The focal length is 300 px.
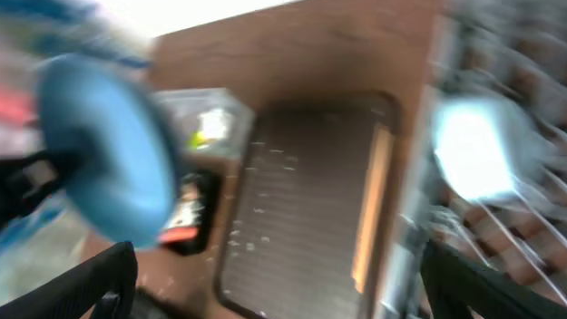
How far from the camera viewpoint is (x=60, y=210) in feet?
2.838

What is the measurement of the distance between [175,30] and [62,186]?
2.582ft

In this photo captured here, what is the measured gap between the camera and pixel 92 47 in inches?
34.64

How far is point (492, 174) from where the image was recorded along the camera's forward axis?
282mm

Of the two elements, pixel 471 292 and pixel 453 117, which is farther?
pixel 453 117

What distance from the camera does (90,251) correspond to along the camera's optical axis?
2.881 feet

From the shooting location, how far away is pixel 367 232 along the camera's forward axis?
0.435 meters

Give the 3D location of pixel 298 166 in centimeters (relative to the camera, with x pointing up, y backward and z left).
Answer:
(-1.2, -54.0, -2.8)

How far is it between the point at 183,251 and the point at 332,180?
37.1 cm

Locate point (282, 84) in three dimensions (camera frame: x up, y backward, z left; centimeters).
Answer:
(15.9, -62.5, 0.2)

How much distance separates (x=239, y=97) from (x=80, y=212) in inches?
16.96

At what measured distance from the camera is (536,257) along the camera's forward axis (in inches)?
12.73

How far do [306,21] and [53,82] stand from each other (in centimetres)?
50.0

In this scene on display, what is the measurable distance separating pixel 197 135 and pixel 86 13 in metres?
0.542

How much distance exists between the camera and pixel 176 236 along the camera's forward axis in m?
0.650

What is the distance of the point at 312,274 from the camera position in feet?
1.534

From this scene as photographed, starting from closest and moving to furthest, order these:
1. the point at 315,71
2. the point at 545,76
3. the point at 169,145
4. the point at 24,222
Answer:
the point at 169,145 → the point at 545,76 → the point at 315,71 → the point at 24,222

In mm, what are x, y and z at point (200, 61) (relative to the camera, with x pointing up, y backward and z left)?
(281, -835, 238)

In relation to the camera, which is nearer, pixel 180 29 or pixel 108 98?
pixel 108 98

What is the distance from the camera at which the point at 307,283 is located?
0.468 m

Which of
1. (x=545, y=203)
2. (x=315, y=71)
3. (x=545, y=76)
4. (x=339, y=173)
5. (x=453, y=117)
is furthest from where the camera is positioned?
(x=315, y=71)

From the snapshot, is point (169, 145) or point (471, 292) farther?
point (169, 145)

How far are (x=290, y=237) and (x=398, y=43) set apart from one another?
380mm
